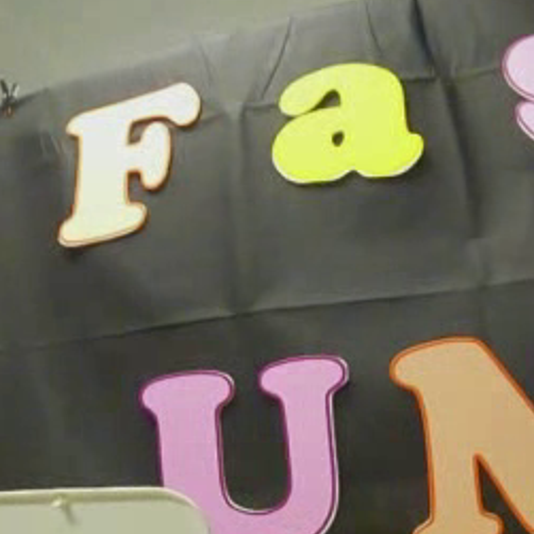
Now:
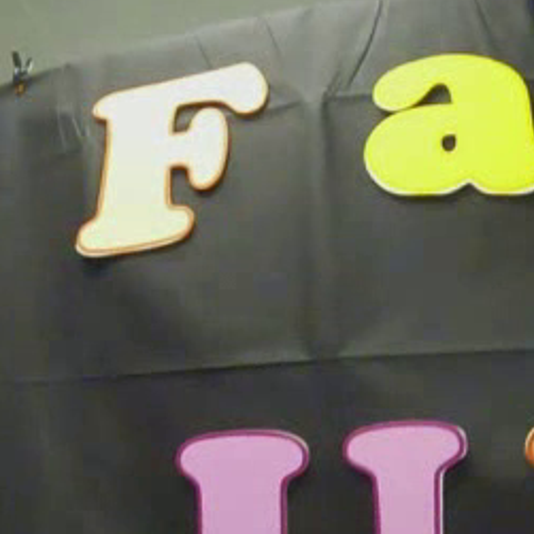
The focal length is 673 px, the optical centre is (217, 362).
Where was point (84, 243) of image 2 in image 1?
[64, 236]
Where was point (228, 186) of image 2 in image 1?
[171, 184]
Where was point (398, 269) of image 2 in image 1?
[298, 240]
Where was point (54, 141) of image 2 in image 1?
[37, 154]
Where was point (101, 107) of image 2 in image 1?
[72, 125]
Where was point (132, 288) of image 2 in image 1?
[102, 269]
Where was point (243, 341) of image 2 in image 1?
[184, 305]
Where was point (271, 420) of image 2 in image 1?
[205, 362]
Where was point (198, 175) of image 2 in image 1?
[148, 177]
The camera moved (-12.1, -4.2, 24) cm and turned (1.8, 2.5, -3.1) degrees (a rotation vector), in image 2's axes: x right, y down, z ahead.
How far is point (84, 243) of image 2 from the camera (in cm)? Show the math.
In image 1: (64, 236)
Lens distortion: too large to triangulate
Estimated depth: about 90.8 cm
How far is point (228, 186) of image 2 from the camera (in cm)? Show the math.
In image 1: (171, 184)
Lens distortion: too large to triangulate
Estimated depth: about 86.2 cm
